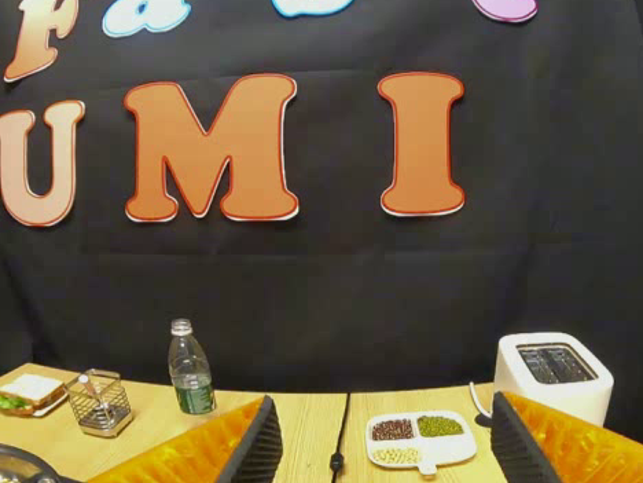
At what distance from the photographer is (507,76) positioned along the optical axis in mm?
832

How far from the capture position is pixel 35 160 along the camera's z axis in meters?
0.910

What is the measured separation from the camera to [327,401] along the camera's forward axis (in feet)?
2.696

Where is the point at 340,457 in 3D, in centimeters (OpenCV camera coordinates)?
(1.7, 36.5, 58.6)

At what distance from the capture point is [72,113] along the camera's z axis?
883 mm

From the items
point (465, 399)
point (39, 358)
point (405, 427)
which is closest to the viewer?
point (405, 427)

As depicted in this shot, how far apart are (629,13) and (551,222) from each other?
0.680m

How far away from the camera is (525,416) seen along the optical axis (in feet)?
0.412

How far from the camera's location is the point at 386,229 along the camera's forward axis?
0.889 metres

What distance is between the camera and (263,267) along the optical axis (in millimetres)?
913

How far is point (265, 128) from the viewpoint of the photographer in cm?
88.2

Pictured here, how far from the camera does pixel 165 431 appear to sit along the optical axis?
70.2 cm

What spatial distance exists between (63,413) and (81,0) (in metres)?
1.101

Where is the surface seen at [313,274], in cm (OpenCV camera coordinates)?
(-1.6, 7.8, 90.9)

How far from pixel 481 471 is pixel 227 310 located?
0.617 metres

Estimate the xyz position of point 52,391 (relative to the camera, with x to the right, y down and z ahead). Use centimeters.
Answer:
(-55.8, 35.4, 73.5)

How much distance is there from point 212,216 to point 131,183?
0.208 m

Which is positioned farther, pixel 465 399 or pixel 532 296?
pixel 532 296

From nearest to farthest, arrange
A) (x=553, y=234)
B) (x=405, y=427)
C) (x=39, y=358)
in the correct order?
(x=405, y=427) < (x=553, y=234) < (x=39, y=358)

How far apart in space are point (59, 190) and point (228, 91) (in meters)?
0.484

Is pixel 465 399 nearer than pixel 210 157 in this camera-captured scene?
Yes

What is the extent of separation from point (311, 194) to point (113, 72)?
0.576 m

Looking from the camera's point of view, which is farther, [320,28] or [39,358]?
[39,358]
